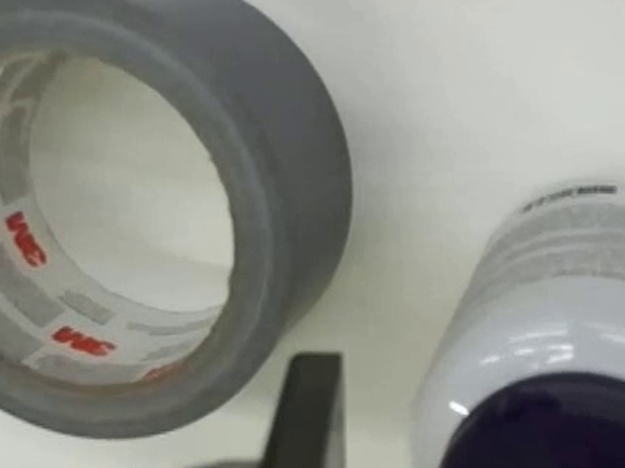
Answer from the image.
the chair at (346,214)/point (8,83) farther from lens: Not in the image
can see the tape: Yes
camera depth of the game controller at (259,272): No game controller in this image
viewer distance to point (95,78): 28.7 centimeters
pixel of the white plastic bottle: (590,321)
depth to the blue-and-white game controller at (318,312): Blue-and-white game controller not visible
